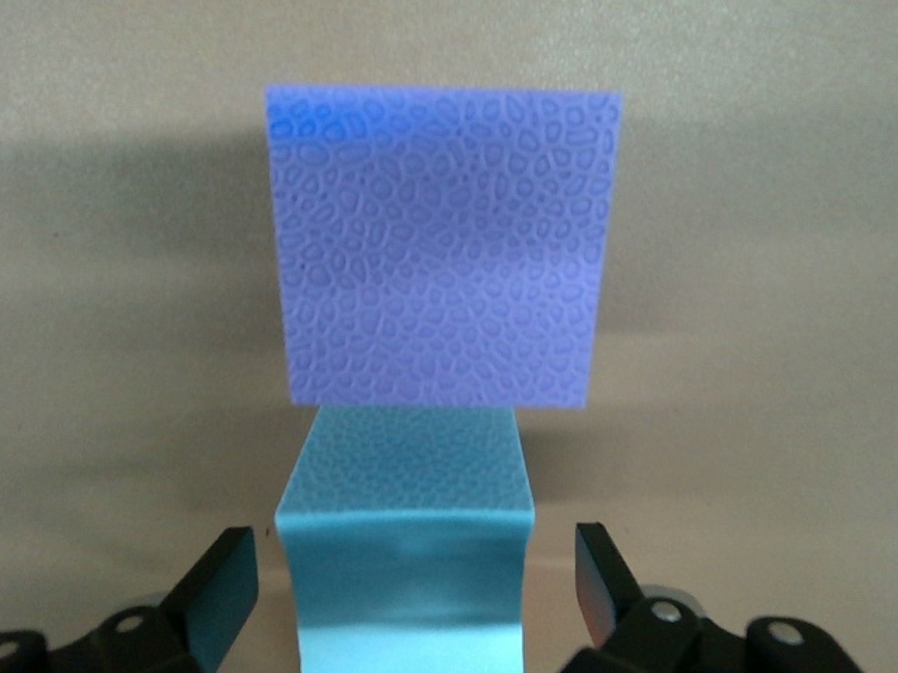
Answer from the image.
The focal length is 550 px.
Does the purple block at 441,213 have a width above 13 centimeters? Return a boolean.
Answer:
false
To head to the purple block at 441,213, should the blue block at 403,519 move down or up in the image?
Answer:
up
